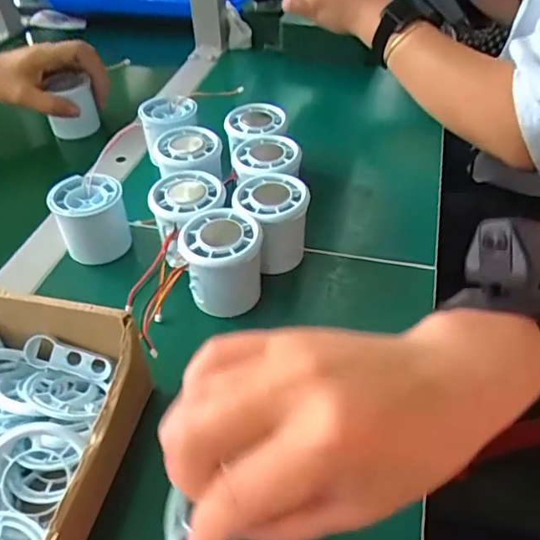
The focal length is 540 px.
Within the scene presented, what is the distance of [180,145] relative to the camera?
45.5 cm

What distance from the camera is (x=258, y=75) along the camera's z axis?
0.757m

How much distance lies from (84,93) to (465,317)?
1.545 ft

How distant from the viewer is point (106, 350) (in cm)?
32.2

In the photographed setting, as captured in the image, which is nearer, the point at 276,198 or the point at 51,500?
the point at 51,500

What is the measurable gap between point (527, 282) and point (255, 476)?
150mm

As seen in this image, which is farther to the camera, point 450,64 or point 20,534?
point 450,64

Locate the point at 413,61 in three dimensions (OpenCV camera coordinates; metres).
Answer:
(0.149, -0.216, 0.562)

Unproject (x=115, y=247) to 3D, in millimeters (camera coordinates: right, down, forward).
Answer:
(-126, -19, 439)

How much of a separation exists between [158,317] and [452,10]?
475 mm

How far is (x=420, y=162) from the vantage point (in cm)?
72.0

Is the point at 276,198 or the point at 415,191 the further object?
the point at 415,191

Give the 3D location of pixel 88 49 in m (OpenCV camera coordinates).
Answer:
(-0.181, -0.220, 0.543)

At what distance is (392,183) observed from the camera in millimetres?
760

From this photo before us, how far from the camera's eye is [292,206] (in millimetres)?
390

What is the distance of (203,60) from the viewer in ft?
2.341

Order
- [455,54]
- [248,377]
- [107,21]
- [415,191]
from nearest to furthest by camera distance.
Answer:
[248,377]
[455,54]
[415,191]
[107,21]

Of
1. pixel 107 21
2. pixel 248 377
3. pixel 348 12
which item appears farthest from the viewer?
pixel 107 21

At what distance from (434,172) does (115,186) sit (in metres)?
0.449

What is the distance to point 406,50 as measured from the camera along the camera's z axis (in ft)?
1.827

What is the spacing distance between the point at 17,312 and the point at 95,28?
0.700m

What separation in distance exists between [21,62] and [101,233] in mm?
233

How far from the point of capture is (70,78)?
56.9 centimetres
